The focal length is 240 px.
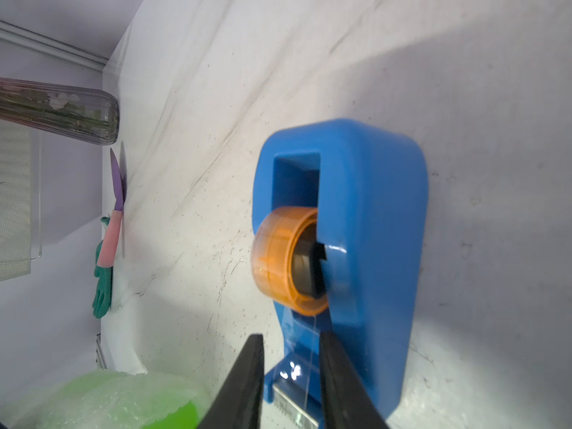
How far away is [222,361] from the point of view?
0.22 metres

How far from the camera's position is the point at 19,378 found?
0.64 metres

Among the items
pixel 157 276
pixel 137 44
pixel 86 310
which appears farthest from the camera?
pixel 86 310

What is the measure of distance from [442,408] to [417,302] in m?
0.04

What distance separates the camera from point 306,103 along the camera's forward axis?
0.14 meters

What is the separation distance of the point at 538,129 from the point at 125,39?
61.4cm

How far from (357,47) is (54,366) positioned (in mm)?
1011

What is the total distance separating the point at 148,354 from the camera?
0.37 metres

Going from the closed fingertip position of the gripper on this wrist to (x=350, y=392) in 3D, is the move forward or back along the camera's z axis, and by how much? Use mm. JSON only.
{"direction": "back", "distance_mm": 30}

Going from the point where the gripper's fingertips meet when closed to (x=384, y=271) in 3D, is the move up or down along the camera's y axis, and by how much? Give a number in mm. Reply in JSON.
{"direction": "up", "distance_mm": 31}

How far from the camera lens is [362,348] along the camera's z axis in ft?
0.27

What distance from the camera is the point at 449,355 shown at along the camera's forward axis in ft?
0.32

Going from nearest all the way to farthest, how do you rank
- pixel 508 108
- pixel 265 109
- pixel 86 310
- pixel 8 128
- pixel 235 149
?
pixel 508 108
pixel 265 109
pixel 235 149
pixel 8 128
pixel 86 310

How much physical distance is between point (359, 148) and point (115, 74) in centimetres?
65.7

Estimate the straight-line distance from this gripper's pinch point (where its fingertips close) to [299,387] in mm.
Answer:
20

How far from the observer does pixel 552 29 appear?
0.238 ft

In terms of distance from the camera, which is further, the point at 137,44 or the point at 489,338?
the point at 137,44

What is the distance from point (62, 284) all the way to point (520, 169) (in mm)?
929

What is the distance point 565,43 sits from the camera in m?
0.07

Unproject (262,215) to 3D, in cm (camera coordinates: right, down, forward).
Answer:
(-0.9, 0.0, 9.9)

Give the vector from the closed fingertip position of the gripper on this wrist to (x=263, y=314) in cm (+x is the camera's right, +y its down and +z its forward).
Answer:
(-1.8, 1.9, 8.2)

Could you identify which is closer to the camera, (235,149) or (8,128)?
(235,149)

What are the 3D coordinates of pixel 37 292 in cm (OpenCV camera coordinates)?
(-64.7, 19.0, 63.5)

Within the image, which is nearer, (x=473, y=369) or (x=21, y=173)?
(x=473, y=369)

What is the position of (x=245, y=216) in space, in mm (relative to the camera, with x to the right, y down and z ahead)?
(-32, 1, 191)

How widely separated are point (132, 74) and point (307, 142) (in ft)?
1.60

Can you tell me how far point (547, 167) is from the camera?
0.245ft
